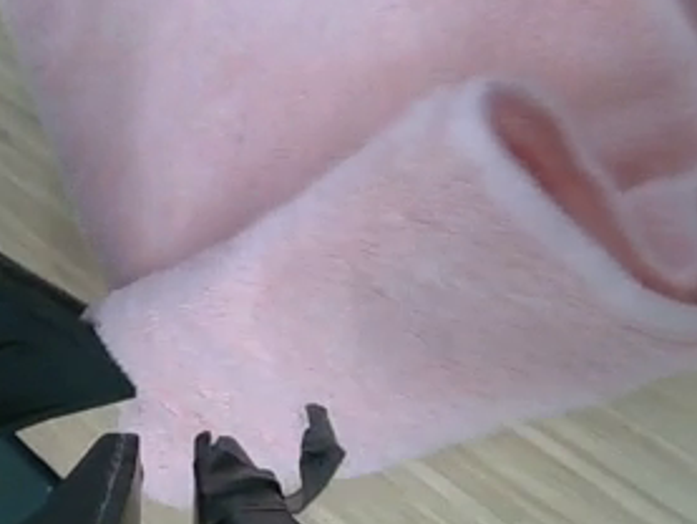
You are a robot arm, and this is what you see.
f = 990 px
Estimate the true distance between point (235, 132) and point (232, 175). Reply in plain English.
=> approx 1 centimeter
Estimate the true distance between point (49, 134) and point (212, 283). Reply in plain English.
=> approx 12 centimeters
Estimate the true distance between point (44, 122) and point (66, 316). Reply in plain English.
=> approx 9 centimeters
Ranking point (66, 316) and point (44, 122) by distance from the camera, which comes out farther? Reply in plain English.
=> Point (44, 122) is the farther one.
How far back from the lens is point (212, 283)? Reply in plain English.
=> It's about 24 centimeters away.
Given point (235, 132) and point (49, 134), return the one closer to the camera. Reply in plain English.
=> Point (235, 132), I think.
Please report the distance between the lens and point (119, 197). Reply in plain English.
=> 30 centimeters.
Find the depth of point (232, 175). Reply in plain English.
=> That's 27 centimeters.
